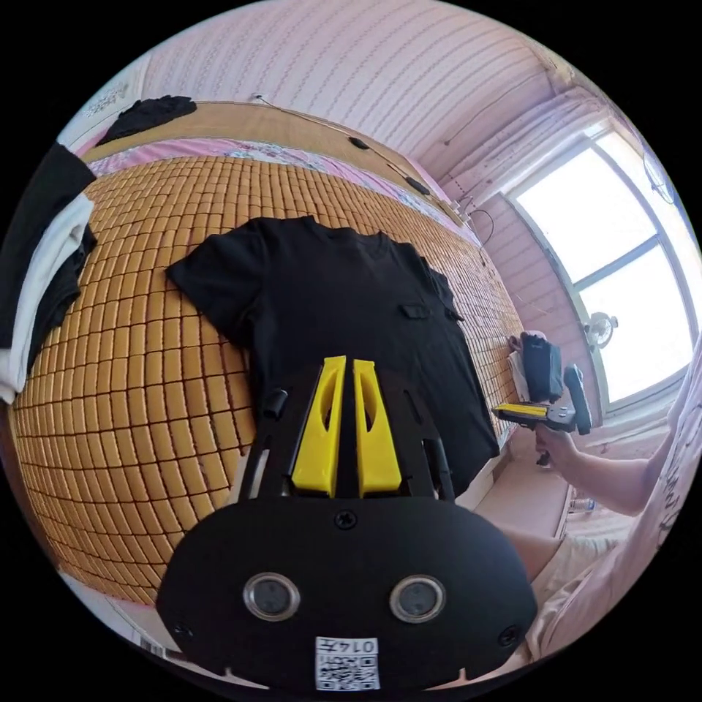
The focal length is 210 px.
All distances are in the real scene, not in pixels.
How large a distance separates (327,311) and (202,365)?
179 mm

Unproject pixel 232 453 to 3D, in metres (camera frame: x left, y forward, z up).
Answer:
(0.124, 0.177, -0.098)

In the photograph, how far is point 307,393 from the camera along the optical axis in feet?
0.302

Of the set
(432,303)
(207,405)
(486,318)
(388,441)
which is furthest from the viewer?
(486,318)

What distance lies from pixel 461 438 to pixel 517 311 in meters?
1.513

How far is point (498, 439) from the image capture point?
44.0 cm

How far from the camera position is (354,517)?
1.84 inches

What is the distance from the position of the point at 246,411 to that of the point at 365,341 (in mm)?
192

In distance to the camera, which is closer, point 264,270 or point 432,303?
point 264,270

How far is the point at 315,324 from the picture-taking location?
274 mm

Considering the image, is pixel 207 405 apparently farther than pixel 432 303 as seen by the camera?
No

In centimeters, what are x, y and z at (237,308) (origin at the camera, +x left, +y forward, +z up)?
(14.0, 22.0, 5.9)

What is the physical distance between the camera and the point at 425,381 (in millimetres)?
350

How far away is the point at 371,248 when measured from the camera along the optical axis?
1.319 ft

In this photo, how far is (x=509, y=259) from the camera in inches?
49.52

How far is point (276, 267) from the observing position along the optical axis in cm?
26.9

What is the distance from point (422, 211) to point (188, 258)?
83.2cm

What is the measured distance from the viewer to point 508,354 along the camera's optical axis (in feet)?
2.085

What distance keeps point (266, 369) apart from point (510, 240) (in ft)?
6.368

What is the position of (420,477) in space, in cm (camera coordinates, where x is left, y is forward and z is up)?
(-2.2, 6.0, -4.0)

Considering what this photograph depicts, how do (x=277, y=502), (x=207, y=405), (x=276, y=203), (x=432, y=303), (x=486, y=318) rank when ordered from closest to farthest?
(x=277, y=502) → (x=207, y=405) → (x=276, y=203) → (x=432, y=303) → (x=486, y=318)

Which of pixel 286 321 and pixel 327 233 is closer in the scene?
pixel 286 321

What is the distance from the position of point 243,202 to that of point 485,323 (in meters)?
0.734
